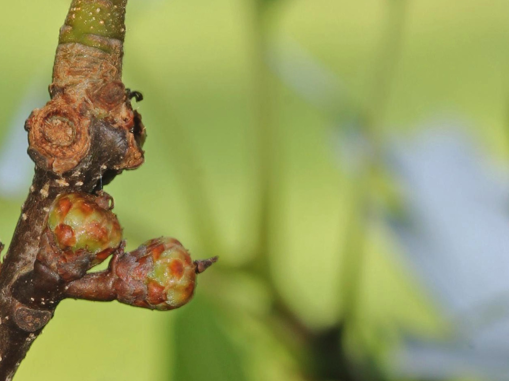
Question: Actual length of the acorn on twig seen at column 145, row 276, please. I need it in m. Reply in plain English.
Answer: close to 0.011 meters

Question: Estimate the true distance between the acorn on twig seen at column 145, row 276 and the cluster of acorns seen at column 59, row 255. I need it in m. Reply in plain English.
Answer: I get 0.009 meters.

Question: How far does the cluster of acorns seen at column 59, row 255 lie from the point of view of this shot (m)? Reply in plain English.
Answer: Maybe 0.128 meters.

